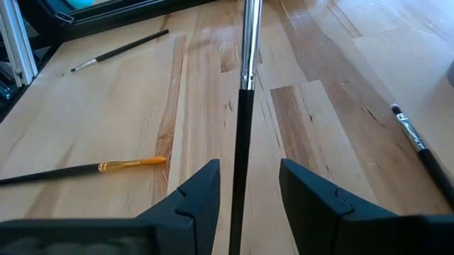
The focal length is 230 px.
Does the left side of the frame lie nearer to the dark-handled paintbrush at 106,56 than the right side does?
=> yes
If the camera's near clipping plane were pushed steadily outward, which of the dark-handled paintbrush at 106,56 or the thin paintbrush at 106,166 would get clipped first?
=> the thin paintbrush
Is the claim 'the thin paintbrush at 106,166 is nearer the camera than the dark-handled paintbrush at 106,56' true?
=> yes
